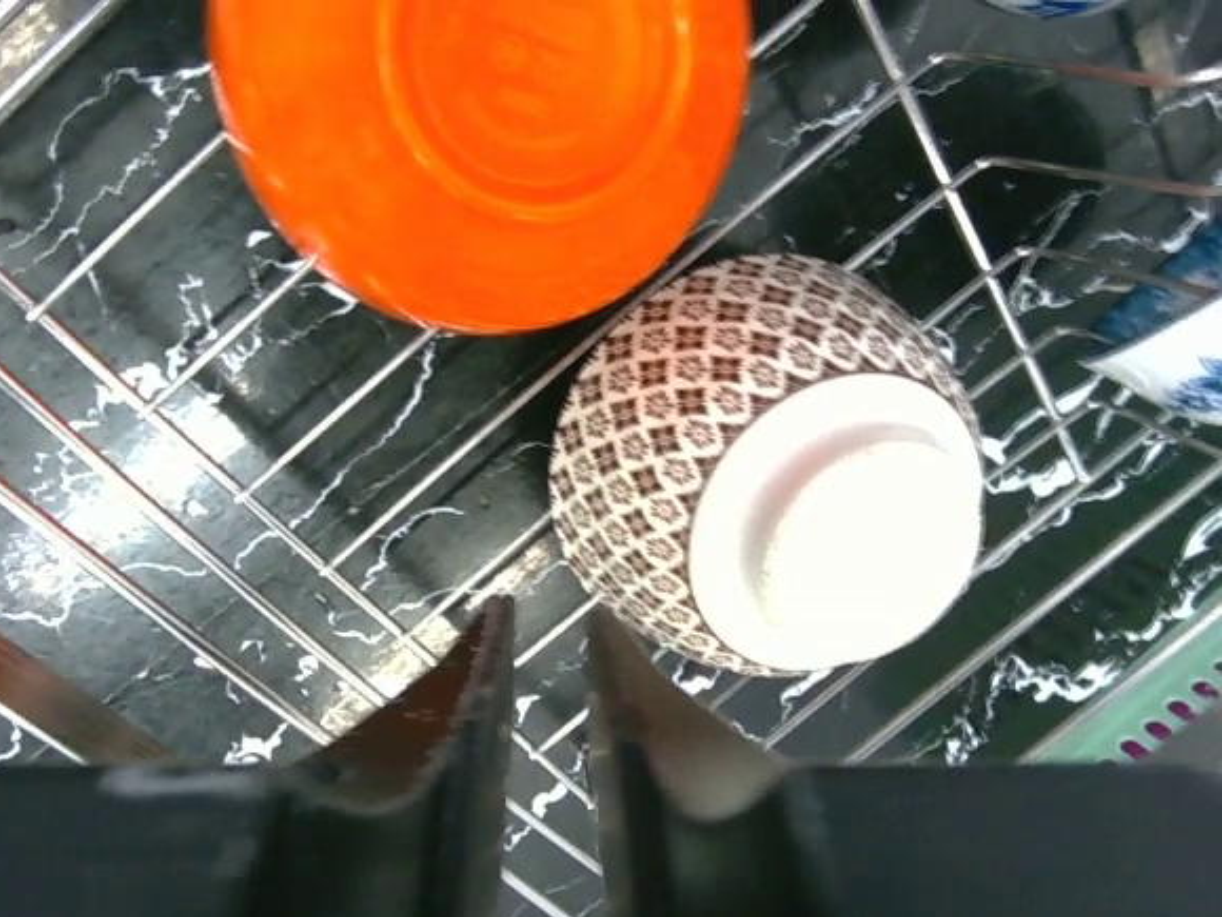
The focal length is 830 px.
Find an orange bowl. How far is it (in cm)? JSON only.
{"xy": [489, 167], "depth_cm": 13.8}
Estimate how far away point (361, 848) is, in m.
0.044
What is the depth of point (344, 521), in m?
0.241
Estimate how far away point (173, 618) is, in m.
0.239
